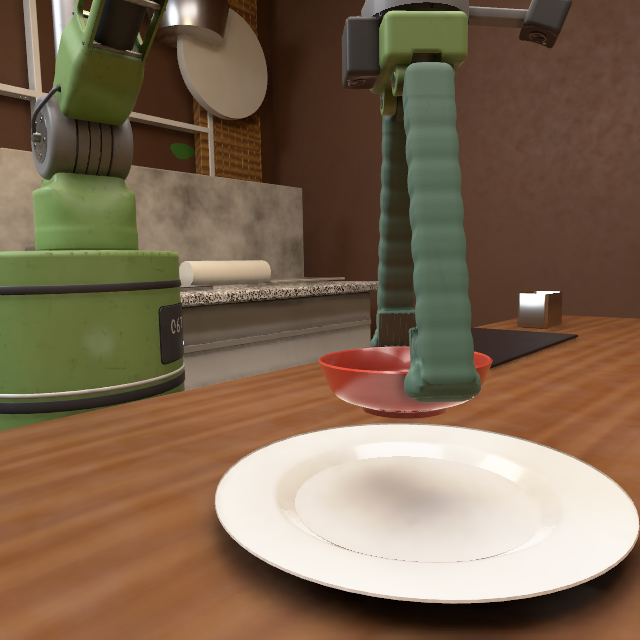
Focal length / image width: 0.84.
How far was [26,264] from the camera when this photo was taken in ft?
2.325

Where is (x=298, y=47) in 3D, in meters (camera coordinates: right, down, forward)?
(-0.134, -1.702, 3.368)

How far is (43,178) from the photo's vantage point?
0.853 metres

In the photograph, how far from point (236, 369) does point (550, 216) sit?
1.571 m

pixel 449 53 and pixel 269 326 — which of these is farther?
pixel 269 326

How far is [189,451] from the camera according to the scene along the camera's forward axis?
513mm

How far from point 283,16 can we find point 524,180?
6.455 feet

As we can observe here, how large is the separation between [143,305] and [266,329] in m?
1.365

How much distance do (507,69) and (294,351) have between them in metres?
1.655

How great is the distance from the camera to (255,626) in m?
0.262

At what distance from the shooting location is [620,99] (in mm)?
2230

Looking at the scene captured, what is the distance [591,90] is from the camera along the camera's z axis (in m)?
2.298

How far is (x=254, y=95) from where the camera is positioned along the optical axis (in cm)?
319.5

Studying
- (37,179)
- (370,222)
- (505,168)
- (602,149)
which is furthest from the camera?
(370,222)

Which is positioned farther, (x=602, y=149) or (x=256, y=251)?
(x=256, y=251)

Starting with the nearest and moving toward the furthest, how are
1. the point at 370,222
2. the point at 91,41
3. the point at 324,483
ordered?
the point at 324,483, the point at 91,41, the point at 370,222

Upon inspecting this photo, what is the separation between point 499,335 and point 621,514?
3.005 ft

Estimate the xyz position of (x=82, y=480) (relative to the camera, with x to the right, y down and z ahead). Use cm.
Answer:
(-19.7, 13.3, 44.7)

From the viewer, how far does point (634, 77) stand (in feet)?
7.186

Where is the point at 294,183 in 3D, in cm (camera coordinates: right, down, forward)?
(-16.5, -88.4, 349.3)

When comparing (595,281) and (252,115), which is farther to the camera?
(252,115)

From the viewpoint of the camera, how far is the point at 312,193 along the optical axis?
3.398m

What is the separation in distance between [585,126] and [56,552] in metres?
2.577
